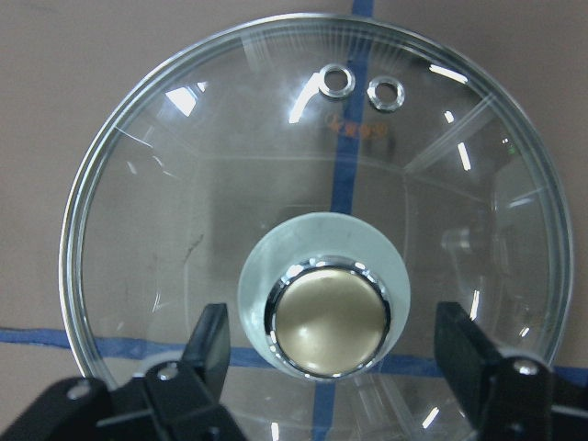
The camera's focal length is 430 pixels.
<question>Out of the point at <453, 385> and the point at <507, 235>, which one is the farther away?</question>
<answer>The point at <507, 235></answer>
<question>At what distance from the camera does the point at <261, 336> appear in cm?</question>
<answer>16cm</answer>
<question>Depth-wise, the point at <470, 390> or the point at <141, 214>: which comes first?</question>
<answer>The point at <470, 390></answer>
